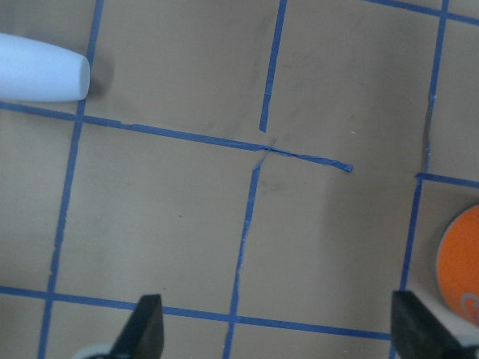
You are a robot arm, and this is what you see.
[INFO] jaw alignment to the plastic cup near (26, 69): Left 0.266 m, up 0.140 m
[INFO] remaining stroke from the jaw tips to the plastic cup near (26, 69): 0.281 m
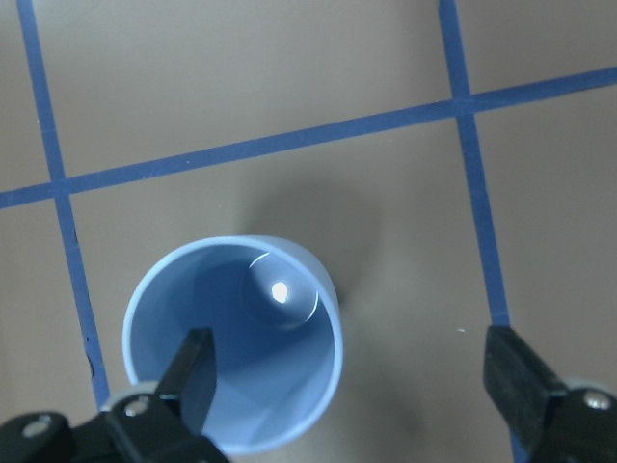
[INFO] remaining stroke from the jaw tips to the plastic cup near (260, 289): 0.099 m
